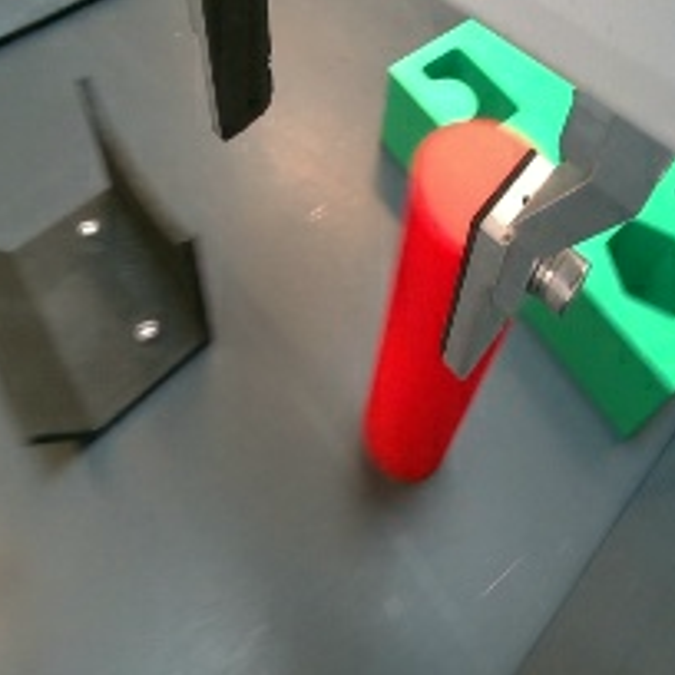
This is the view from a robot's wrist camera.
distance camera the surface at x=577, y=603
Approx. 26.2 cm

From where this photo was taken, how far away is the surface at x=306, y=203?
Approx. 36.8 cm

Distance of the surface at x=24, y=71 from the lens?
Approx. 40.3 cm

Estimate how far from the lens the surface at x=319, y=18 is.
Approx. 45.5 cm

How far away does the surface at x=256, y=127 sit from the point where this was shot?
Approx. 39.5 cm

